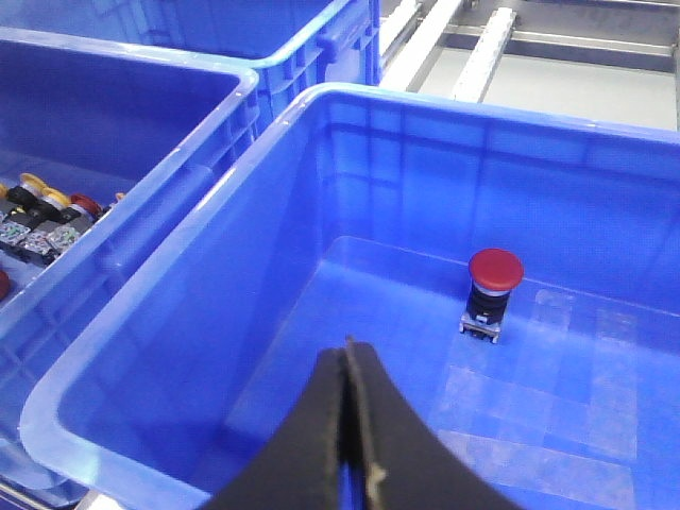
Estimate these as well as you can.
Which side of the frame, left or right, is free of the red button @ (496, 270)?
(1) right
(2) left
(2) left
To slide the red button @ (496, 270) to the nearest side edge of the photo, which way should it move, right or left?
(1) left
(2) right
(2) right
